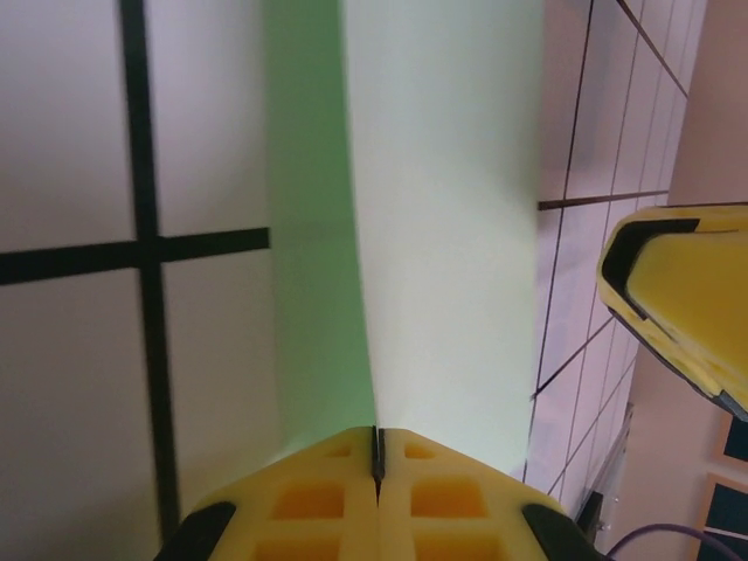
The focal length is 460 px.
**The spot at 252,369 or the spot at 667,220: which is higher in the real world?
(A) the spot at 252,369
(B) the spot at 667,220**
B

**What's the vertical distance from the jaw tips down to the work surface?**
1.9 centimeters

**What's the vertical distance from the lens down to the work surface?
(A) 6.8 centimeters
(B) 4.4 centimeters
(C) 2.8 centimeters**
A

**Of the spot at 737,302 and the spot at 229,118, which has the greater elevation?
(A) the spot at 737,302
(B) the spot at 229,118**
A

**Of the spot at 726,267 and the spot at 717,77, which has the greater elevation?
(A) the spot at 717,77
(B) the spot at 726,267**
B

